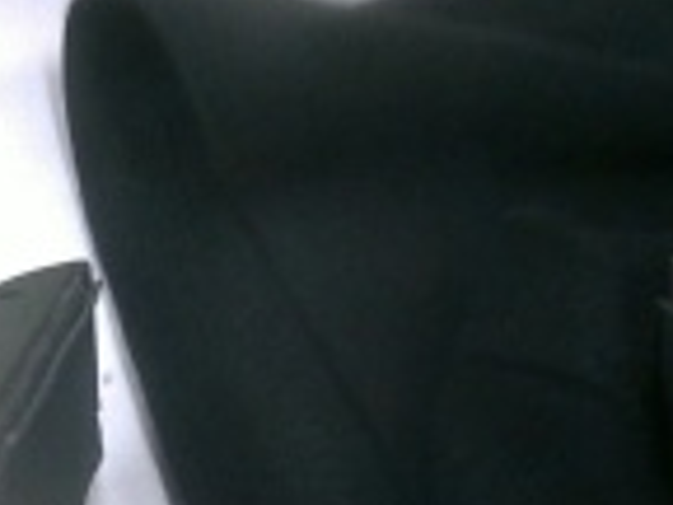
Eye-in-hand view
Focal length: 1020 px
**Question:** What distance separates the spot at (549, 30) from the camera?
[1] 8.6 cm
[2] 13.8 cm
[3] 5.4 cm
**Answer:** 2

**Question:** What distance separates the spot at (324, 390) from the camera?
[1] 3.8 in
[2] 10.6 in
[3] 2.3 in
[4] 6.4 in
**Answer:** 1

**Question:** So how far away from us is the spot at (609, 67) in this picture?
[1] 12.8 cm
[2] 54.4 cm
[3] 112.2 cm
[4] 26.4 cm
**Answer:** 1

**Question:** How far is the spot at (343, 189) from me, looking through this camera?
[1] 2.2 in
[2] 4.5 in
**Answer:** 2

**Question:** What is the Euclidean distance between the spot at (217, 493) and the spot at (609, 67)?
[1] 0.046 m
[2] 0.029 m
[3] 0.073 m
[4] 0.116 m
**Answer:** 3

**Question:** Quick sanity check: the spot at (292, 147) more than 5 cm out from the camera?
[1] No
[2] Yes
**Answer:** 2

